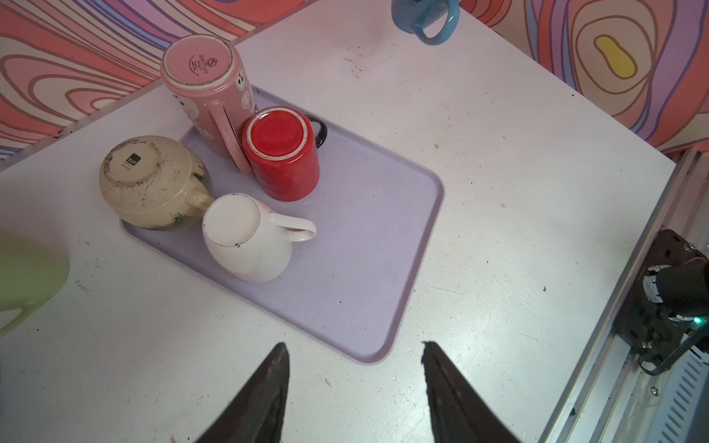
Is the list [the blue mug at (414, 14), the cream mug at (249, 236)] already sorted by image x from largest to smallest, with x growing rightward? yes
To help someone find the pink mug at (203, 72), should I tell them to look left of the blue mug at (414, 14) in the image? yes
